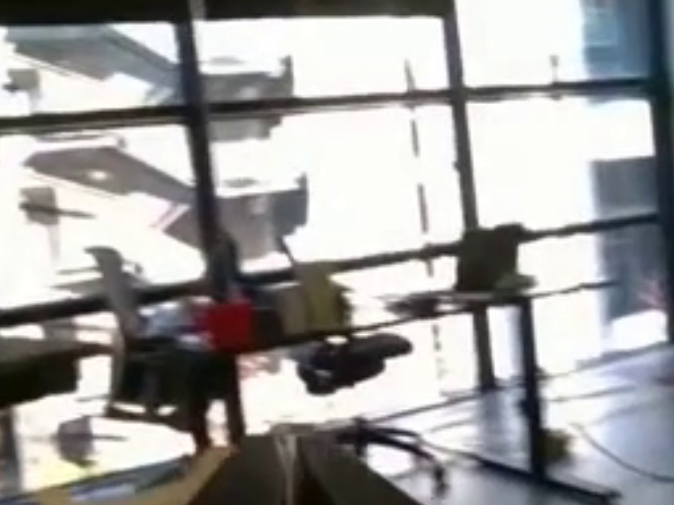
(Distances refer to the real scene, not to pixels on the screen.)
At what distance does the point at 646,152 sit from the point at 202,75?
2709mm

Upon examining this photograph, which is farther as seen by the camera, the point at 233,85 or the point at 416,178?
the point at 416,178

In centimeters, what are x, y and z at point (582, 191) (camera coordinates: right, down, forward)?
(134.0, -32.7, 500.5)

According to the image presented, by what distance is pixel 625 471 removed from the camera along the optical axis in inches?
131.57

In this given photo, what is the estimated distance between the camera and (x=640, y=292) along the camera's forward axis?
5186mm

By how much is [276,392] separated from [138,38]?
1.670 meters

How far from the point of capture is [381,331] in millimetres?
3136

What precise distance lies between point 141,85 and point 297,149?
81.7 cm

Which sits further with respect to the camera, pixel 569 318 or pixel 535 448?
pixel 569 318

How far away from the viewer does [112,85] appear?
3704 millimetres

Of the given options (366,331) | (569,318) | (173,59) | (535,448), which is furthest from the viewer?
(569,318)

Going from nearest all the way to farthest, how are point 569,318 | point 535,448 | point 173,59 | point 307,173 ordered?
point 535,448
point 173,59
point 307,173
point 569,318

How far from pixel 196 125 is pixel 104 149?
447 mm

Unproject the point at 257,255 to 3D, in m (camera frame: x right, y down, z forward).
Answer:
(-0.382, 0.014, 4.026)

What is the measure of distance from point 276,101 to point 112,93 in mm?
801

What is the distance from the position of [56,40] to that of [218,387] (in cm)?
182.4

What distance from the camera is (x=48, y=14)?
3.568 metres

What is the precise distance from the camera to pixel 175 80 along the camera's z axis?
12.596 ft

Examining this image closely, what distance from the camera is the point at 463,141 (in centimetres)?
462.6

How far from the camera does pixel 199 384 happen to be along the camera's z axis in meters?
2.639

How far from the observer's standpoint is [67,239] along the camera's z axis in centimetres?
358.2

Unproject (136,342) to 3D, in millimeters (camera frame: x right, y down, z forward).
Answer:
(-704, 313, 2909)
